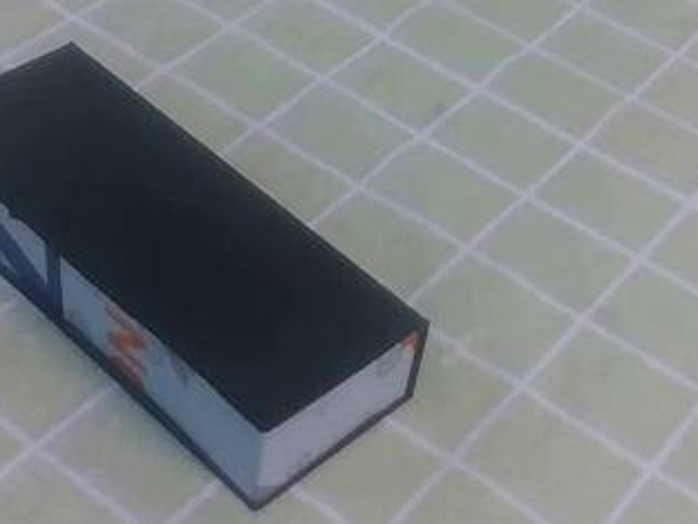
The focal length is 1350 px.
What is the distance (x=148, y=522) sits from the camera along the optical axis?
390 millimetres

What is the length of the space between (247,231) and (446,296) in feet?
0.279

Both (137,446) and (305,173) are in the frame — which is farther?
(305,173)

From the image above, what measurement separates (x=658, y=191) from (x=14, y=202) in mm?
242

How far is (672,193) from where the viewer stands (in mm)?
518

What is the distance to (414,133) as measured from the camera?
53.3 centimetres

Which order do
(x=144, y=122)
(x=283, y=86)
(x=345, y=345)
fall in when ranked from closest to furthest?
(x=345, y=345) → (x=144, y=122) → (x=283, y=86)

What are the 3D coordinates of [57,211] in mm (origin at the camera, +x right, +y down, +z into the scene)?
(-90, -15, 419)

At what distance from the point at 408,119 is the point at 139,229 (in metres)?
0.157

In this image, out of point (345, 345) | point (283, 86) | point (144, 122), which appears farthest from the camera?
point (283, 86)

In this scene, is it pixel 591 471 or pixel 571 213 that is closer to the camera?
pixel 591 471

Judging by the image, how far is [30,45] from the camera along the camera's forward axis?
55.4cm

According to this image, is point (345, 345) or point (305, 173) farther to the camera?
point (305, 173)

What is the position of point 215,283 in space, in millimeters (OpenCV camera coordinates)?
(-40, 6, 403)

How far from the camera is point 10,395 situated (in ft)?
1.368

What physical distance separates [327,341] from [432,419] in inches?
2.24

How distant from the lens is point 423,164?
0.520m

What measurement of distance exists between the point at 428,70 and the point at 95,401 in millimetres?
220

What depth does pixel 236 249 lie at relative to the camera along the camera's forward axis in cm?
41.5

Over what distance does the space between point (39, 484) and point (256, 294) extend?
8.4cm

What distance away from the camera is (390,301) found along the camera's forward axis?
1.350 feet

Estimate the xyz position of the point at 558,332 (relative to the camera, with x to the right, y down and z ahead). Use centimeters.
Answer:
(7.2, 2.4, 46.3)

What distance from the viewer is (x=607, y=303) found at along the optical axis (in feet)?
1.556
